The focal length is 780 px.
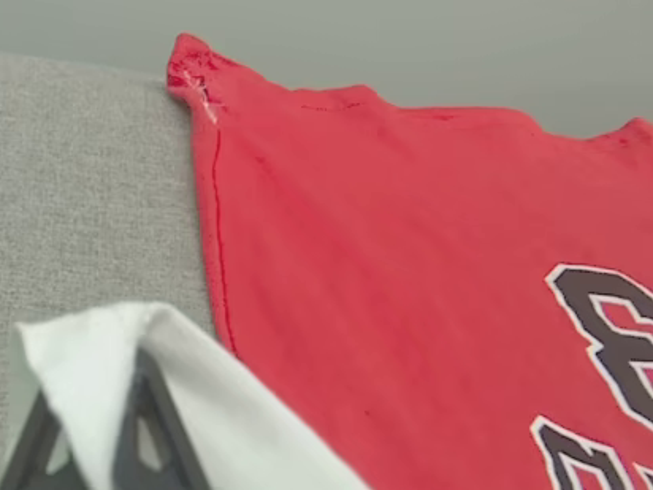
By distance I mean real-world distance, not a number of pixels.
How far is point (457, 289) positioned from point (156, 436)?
21.4cm

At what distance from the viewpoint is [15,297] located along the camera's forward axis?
21.8 centimetres

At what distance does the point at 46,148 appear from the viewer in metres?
0.29

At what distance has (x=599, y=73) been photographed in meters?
0.69

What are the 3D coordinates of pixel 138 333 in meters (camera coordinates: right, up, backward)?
(-0.022, -0.011, -0.094)

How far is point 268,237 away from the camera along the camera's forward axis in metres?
0.28

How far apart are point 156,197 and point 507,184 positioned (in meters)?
0.16

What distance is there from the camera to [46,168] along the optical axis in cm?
27.7

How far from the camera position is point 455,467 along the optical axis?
0.22 metres

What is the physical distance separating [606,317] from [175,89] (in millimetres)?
197

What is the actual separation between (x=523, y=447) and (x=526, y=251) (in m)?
0.11

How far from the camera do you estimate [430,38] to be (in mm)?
650

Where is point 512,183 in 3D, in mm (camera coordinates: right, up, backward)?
(76, 26, -380)

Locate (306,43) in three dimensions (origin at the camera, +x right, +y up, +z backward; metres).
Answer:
(-0.018, 0.154, -0.635)

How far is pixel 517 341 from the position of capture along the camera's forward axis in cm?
27.8

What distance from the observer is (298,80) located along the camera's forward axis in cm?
65.0
